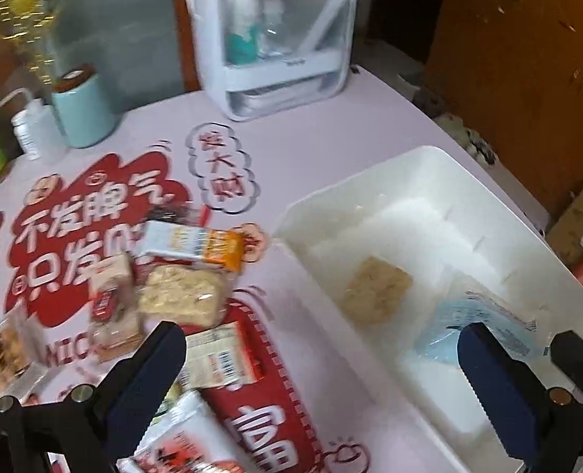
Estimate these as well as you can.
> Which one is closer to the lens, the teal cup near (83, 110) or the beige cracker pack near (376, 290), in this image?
beige cracker pack
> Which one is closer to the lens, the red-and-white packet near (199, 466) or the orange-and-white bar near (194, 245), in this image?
red-and-white packet
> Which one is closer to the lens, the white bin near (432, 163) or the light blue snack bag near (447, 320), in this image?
light blue snack bag
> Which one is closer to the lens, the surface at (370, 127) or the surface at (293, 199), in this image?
surface at (293, 199)
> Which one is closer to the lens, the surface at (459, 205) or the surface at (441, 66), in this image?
surface at (459, 205)
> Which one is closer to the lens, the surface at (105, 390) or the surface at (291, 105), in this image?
surface at (105, 390)
